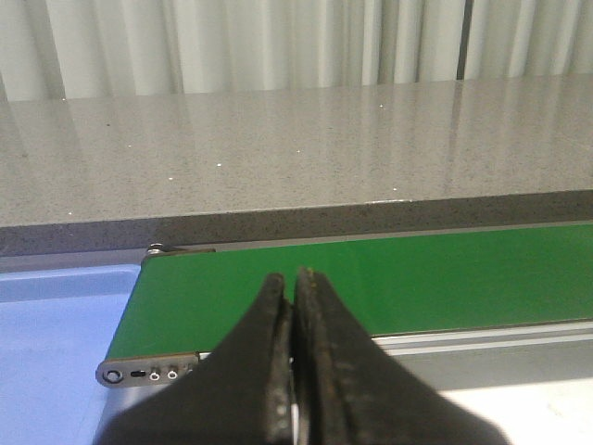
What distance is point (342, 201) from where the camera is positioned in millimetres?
550

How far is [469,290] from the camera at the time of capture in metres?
0.426

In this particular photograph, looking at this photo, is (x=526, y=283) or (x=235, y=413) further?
(x=526, y=283)

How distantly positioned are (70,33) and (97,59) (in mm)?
76

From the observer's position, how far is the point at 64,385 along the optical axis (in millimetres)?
432

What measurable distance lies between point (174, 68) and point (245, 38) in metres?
0.192

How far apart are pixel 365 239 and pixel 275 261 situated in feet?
0.350

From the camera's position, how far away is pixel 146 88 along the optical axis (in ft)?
3.672

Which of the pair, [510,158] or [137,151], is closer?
[510,158]

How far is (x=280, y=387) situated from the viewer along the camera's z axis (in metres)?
0.075

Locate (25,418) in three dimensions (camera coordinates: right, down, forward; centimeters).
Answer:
(-23.8, 19.0, 40.0)

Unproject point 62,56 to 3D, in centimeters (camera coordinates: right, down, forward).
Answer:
(-54.3, -33.7, 106.0)

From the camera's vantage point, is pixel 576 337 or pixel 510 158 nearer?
pixel 576 337

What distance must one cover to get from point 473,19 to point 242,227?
2.899ft

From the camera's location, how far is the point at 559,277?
1.434 ft

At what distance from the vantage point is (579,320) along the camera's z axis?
38.7 centimetres

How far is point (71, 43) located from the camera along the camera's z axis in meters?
1.054

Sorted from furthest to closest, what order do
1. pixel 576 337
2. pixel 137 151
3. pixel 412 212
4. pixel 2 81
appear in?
pixel 2 81 > pixel 137 151 > pixel 412 212 > pixel 576 337

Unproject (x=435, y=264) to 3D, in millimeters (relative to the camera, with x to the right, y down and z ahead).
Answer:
(140, 64, 463)

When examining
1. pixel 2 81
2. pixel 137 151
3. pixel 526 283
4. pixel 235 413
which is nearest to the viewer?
pixel 235 413

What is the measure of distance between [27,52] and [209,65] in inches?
16.33

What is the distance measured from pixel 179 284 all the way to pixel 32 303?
0.724ft

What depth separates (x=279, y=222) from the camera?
1.791ft
